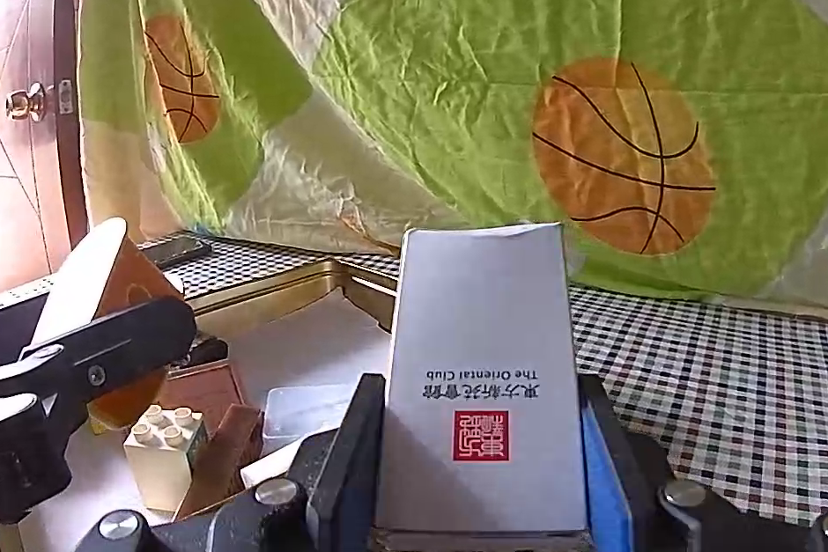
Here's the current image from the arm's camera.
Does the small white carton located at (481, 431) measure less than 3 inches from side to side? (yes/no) Yes.
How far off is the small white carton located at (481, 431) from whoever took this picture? 0.103 meters.
